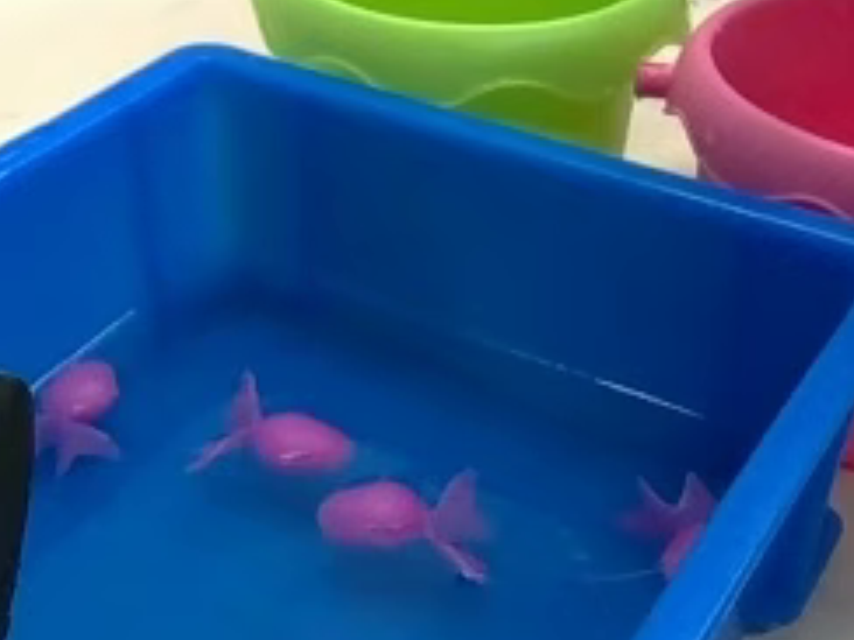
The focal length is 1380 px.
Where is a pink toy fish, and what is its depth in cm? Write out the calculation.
Position in the image: (376, 515)
Opposite edges: (320, 528), (488, 528)
Span in pixels = 488 - 320 = 168 px
Actual span ≈ 3.7 cm
Distance = focal length × actual span / span in pixels = 1380 × 3.7 / 168 = 30.4 cm
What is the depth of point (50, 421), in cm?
32.3
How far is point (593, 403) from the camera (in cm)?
33.6
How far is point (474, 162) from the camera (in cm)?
32.3
